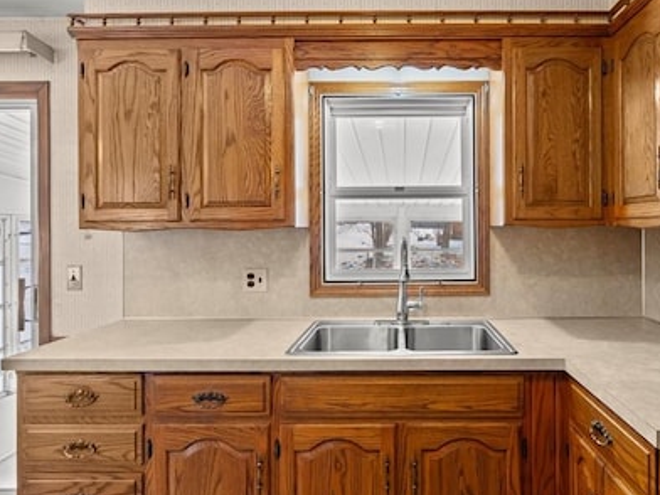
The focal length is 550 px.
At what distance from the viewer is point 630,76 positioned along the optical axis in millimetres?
1970

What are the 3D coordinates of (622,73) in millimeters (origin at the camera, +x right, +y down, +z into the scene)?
(1161, -694, 2046)

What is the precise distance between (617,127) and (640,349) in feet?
2.91

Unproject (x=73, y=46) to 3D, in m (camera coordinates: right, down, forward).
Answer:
(-1.32, -1.06, 3.06)

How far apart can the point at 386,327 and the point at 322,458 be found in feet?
2.42

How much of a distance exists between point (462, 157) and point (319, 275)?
0.93 meters

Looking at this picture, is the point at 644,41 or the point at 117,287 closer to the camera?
the point at 644,41

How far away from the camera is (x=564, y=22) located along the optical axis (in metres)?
2.38

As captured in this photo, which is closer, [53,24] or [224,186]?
[224,186]

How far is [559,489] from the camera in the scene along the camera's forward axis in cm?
188

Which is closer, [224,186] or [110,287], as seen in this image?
[224,186]

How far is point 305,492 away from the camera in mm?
2005

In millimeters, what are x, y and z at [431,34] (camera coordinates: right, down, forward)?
(433, -902, 2273)

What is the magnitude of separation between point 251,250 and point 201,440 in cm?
95

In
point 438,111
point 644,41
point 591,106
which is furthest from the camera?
point 438,111

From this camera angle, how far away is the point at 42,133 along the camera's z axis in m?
3.04

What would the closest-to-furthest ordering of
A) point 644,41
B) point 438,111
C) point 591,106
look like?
1. point 644,41
2. point 591,106
3. point 438,111

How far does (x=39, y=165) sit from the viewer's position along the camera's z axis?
3.05m

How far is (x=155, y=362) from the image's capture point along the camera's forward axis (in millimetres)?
2056

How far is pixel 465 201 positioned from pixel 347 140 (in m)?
0.67

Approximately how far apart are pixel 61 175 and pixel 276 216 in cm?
135

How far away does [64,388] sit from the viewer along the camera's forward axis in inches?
83.9

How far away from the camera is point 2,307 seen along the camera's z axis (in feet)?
10.9
